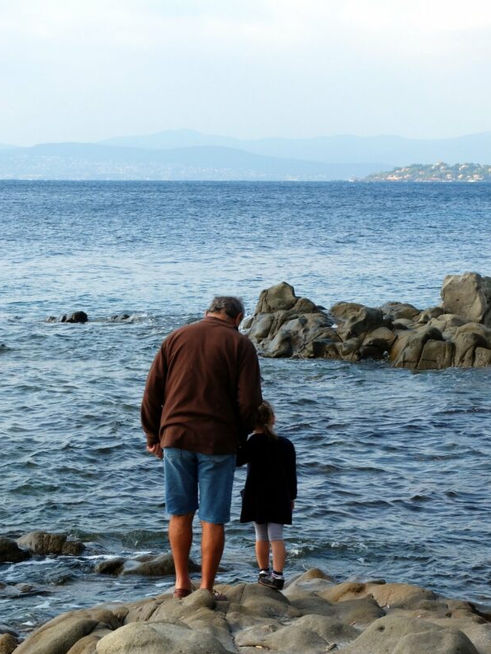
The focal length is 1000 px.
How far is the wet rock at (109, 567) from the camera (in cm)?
1040.6
